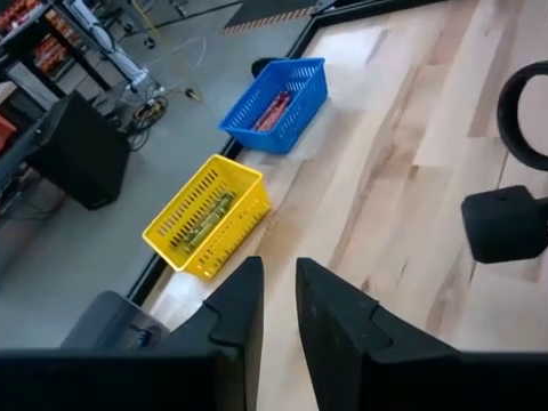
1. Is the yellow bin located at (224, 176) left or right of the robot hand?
Left, as far as I can tell.
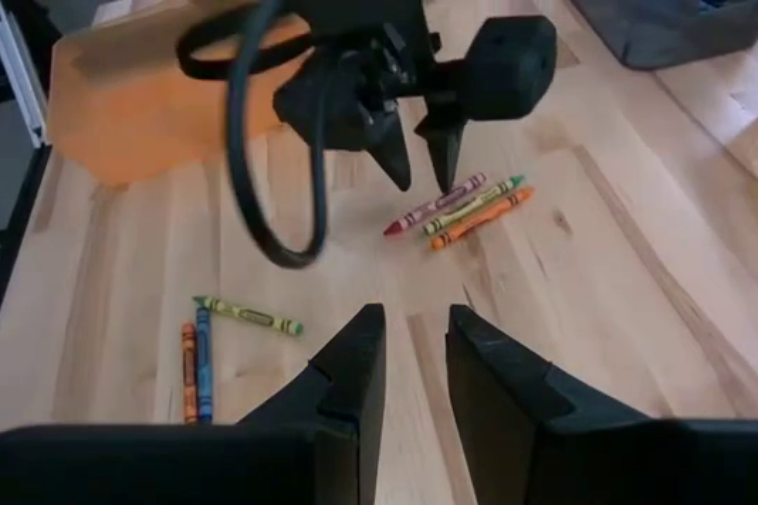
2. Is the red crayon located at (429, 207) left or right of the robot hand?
Right, as far as I can tell.
